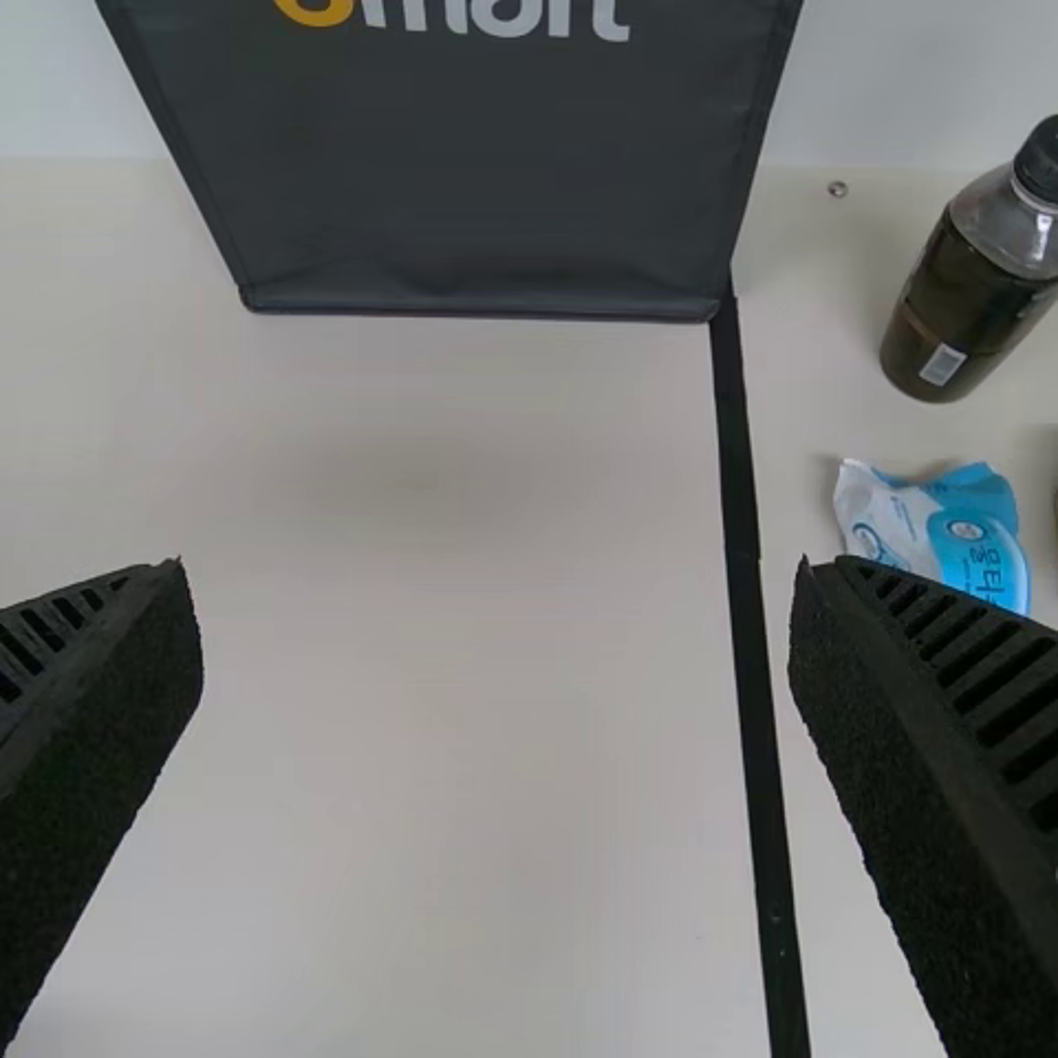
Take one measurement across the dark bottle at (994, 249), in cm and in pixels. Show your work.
True size ≈ 7.1 cm
Edges: (945, 207), (1054, 301)
Size in the image = √((1054 - 945)² + (301 - 207)²) = 144 px
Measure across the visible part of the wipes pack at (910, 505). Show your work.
True size ≈ 9.4 cm
Edges: (839, 480), (1019, 544)
Size in the image = √((1019 - 839)² + (544 - 480)²) = 191 px
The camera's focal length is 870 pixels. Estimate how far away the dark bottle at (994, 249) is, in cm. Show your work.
Distance from the camera = focal length · true size / size in the image = 870 · 7.1 / 144 = 42.9 cm
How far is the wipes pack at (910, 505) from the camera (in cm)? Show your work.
Distance from the camera = focal length · true size / size in the image = 870 · 9.4 / 191 = 42.8 cm
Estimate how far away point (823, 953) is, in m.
0.389
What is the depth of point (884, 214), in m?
0.576
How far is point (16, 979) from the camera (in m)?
0.074
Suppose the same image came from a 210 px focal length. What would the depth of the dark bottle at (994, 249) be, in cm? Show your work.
Distance from the camera = focal length · true size / size in the image = 210 · 7.1 / 144 = 10.4 cm
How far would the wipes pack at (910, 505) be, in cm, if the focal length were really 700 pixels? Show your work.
Distance from the camera = focal length · true size / size in the image = 700 · 9.4 / 191 = 34.5 cm
